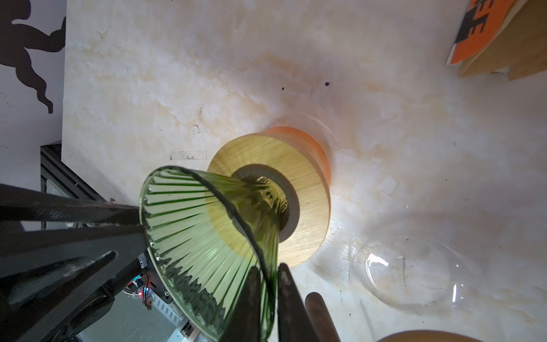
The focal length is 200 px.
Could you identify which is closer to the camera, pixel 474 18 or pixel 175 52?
pixel 474 18

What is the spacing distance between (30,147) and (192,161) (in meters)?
0.42

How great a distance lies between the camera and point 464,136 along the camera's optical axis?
0.18 m

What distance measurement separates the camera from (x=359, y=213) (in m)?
0.23

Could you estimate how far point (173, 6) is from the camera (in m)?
0.24

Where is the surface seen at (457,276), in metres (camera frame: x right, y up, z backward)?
(0.183, -0.097, -0.214)

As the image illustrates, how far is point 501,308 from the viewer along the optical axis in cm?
20.9

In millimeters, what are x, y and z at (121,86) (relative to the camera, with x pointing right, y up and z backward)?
(-237, 124, -301)

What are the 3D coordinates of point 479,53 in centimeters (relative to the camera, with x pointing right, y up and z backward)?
(14.0, 7.5, -13.9)

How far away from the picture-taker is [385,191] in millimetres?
215

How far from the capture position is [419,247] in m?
0.22

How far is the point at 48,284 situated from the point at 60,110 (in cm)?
49.1

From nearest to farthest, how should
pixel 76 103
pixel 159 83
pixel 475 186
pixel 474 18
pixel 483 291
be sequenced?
pixel 474 18 → pixel 475 186 → pixel 483 291 → pixel 159 83 → pixel 76 103

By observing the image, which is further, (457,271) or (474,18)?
(457,271)

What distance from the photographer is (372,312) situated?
257 millimetres

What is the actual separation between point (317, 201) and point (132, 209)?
0.12 metres

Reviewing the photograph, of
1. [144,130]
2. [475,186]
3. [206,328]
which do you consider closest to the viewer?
[206,328]

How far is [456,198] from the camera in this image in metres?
0.20

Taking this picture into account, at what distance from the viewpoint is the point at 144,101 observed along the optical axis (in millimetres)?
293

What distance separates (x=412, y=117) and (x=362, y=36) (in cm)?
8.4

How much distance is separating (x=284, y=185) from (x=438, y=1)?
19.0 centimetres

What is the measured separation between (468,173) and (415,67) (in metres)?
0.10

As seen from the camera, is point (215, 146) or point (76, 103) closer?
point (215, 146)
